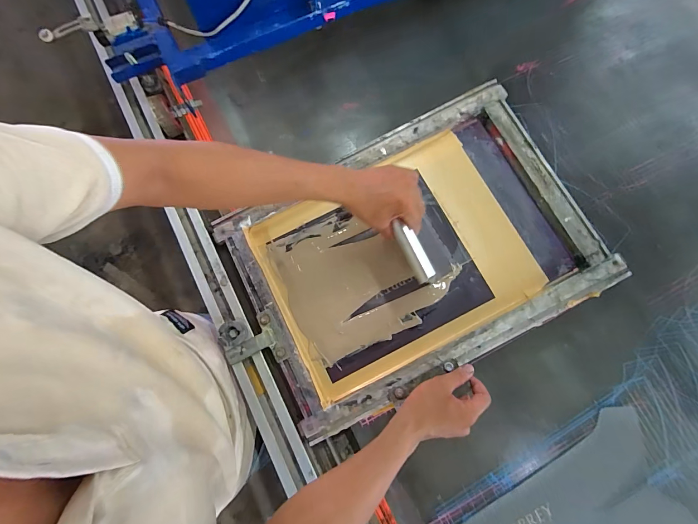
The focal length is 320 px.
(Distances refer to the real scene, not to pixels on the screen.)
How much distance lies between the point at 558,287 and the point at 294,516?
47.5 centimetres

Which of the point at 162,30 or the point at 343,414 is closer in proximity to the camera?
the point at 343,414

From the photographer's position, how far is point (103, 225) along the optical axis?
1.314 meters

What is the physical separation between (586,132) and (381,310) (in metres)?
0.526

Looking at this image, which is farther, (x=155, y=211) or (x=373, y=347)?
(x=155, y=211)

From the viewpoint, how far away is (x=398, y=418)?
0.411 meters

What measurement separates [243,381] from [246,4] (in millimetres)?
618

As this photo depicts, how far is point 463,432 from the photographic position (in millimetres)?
419

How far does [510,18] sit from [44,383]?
924 mm

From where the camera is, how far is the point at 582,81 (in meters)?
0.625

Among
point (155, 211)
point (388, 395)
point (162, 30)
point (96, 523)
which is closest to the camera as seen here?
point (96, 523)

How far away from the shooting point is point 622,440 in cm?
49.9

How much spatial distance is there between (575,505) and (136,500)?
606 mm

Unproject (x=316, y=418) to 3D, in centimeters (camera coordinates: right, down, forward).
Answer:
(-4.9, 24.4, 49.7)

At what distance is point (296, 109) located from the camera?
644mm

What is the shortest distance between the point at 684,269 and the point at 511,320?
13.74 inches

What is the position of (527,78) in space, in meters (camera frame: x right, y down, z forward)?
(0.360, -0.368, 0.635)

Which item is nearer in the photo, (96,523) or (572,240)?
(96,523)

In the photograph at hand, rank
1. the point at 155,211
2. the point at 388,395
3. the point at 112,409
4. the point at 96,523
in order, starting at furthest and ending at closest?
the point at 155,211
the point at 388,395
the point at 112,409
the point at 96,523

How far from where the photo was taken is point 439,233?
553 mm

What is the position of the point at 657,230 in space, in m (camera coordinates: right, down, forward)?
(0.558, -0.056, 0.570)

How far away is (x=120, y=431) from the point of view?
0.727 ft

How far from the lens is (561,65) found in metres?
0.635
